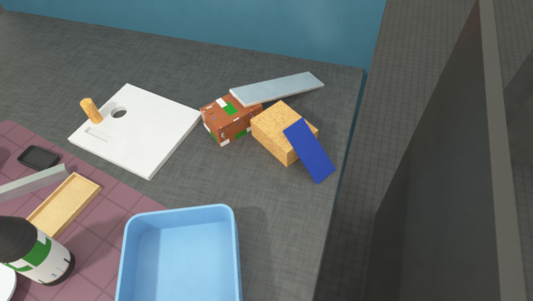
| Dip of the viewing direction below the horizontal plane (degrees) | 54 deg |
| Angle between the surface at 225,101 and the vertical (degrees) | 90 deg |
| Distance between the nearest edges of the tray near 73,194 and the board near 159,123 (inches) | 1.9 inches |
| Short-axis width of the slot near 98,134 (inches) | 0.5 inches |
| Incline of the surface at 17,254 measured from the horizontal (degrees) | 89 deg |
